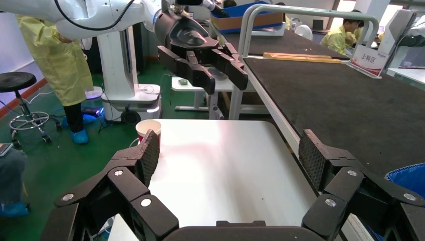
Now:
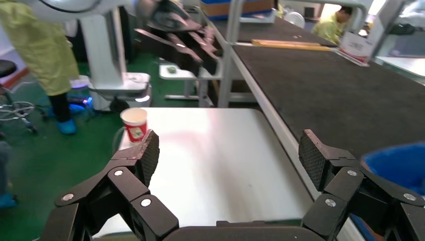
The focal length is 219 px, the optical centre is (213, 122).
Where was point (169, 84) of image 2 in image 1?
[180, 95]
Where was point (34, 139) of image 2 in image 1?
[49, 148]
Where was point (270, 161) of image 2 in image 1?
[282, 174]
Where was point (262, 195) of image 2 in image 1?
[275, 209]
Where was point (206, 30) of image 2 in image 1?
[224, 46]
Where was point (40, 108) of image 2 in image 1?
[55, 118]
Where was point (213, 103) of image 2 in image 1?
[223, 114]
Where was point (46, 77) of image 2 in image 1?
[62, 88]
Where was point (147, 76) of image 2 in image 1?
[158, 87]
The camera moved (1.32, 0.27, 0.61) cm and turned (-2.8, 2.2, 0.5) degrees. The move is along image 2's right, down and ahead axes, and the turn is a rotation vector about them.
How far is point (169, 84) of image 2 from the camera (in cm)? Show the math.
In image 1: (180, 95)
Lens distortion: small
With the camera's turn undone = (180, 95) rotated by (2.8, -2.2, -0.5) degrees = (171, 84)
Disparity in x = 171 − 169 = 2 px, too small to triangulate
Estimated depth ≈ 311.7 cm
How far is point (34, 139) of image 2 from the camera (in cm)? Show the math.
In image 1: (49, 148)
Lens distortion: small
With the camera's turn undone = (49, 148) rotated by (2.8, -2.2, -0.5) degrees = (37, 139)
Disparity in x = 37 − 34 = 3 px, too small to triangulate
Estimated depth ≈ 199.1 cm
